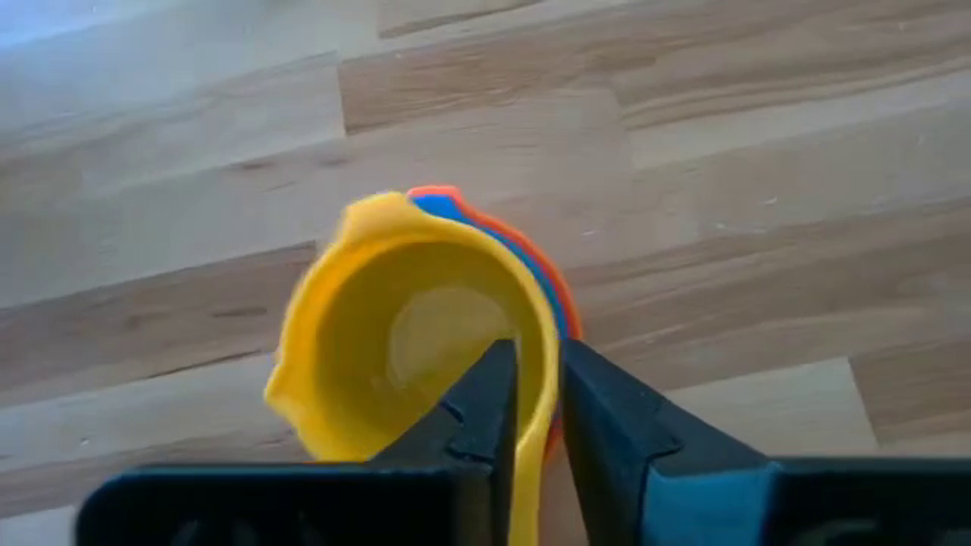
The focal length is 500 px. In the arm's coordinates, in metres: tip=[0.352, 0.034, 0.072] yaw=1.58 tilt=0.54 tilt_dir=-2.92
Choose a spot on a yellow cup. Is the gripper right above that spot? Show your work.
Yellow cup: pixel (355, 338)
Going straight down, the gripper lands at: (550, 358)
Gap right in the picture ≈ -0.059 m
Gap up in the picture ≈ 0.005 m
Picture right, in the arm's axes = (cos(yaw), sin(yaw)) = (cos(1.58), sin(1.58)) = (-0.009, 1.000)
Picture up, in the arm's axes = (-sin(yaw), cos(yaw)) = (-1.000, -0.009)
Move = gap right × picture right + gap up × picture up = -0.059 × (-0.009, 1.000) + 0.005 × (-1.000, -0.009) = (-0.004, -0.059) m
Target = tip + move = (0.352, 0.034) + (-0.004, -0.059) = (0.348, -0.025) m
Distance to move = √((-0.004)² + (-0.059)²) = 0.059 m
Lined up (within 0.02 m)? 0.059 ≥ 0.02, so no
